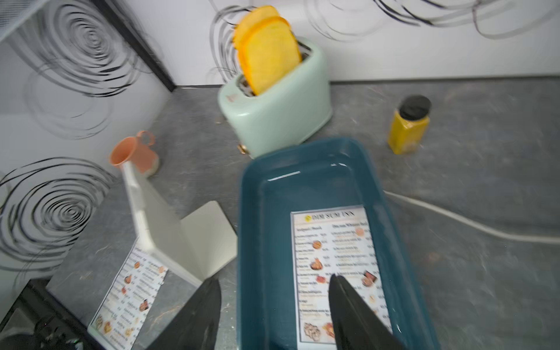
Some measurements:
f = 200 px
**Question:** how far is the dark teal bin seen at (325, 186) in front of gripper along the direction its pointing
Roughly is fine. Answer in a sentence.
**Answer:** The forward offset of the dark teal bin from the gripper's fingertips along the approach axis is 29cm.

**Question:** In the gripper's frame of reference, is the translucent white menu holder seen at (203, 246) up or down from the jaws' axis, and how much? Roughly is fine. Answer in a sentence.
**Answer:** The up/down offset of the translucent white menu holder seen at (203, 246) from the tool axis, in the gripper's own frame, is 24cm down.

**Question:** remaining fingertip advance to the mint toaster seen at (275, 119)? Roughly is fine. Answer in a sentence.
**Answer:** Measured along the approach axis, the fingertips are short of the mint toaster by 32cm.

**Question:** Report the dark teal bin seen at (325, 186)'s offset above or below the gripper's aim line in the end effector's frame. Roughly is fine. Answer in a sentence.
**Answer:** The gripper's vertical error to the dark teal bin seen at (325, 186), expressed in its own frame, is 12cm down.

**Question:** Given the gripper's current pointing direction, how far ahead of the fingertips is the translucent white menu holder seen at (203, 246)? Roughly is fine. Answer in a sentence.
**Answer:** The axial distance from the jaws to the translucent white menu holder is 26cm.

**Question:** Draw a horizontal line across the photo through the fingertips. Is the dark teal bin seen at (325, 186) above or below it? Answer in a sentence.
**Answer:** The dark teal bin seen at (325, 186) appears above the fingertips in the photo.

